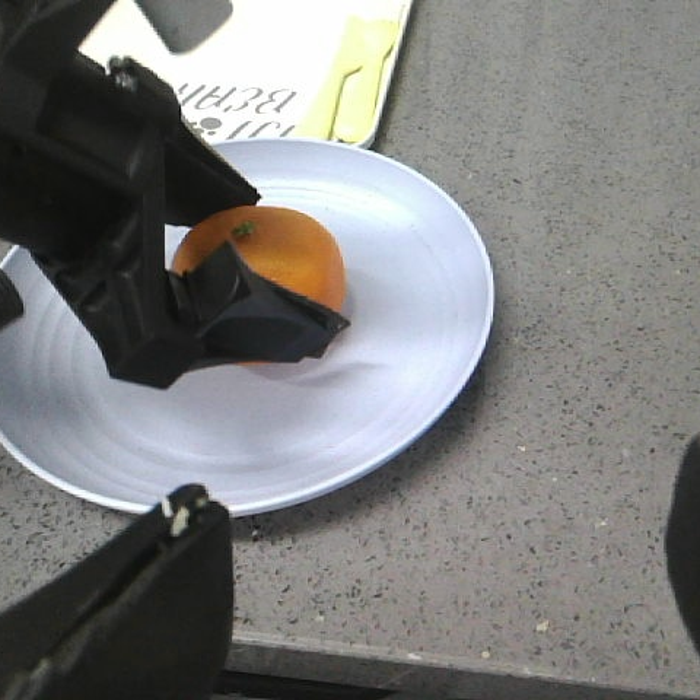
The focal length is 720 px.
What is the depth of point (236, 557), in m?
0.273
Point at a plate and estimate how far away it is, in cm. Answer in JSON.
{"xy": [274, 436], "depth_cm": 30.9}
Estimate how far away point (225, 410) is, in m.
0.318
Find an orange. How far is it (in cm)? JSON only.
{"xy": [280, 241], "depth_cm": 31.0}
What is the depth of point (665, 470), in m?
0.296
